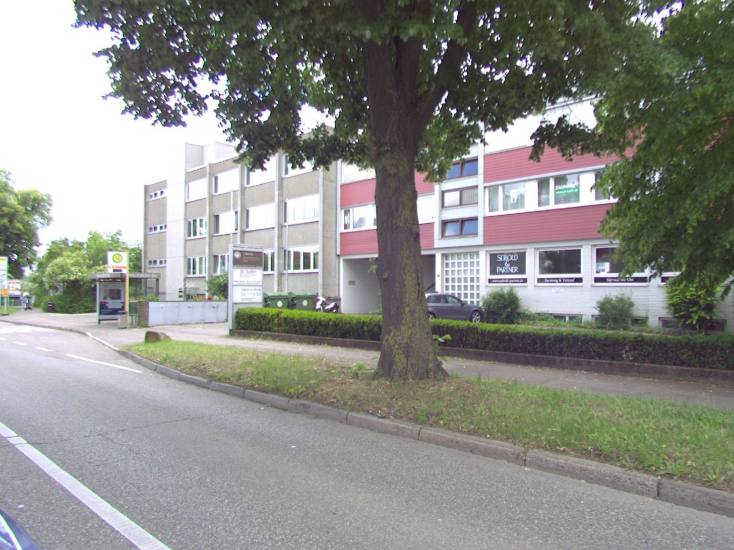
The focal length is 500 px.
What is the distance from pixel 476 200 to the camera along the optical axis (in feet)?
88.2

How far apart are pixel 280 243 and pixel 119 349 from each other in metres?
19.2

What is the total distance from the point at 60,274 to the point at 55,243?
6.53 m

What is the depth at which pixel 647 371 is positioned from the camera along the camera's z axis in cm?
829

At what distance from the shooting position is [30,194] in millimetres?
56773

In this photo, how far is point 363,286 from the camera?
33549 millimetres

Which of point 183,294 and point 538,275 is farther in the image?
point 183,294

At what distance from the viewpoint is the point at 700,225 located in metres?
7.66

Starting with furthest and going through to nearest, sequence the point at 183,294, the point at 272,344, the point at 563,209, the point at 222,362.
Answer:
the point at 183,294 → the point at 563,209 → the point at 272,344 → the point at 222,362

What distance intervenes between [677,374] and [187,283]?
43.0m

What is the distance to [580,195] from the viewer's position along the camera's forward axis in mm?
21289

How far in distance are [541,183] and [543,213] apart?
1611 millimetres

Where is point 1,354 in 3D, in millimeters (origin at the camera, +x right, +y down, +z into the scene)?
(-10468, 2246, 15348)

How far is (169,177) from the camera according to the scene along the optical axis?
159 ft

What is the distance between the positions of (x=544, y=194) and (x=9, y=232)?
5553 centimetres

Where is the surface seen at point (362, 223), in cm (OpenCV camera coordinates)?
(-23, -310, 3157)

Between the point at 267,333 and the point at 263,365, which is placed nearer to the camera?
the point at 263,365

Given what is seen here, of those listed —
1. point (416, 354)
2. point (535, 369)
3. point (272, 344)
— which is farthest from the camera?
point (272, 344)

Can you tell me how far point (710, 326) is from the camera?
16.9m

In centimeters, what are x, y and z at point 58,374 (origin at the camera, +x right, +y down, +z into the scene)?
(-650, 206, 1120)

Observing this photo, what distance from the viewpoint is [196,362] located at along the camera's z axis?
1067 cm

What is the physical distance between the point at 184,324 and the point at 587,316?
18567 mm

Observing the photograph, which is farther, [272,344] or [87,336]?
[87,336]
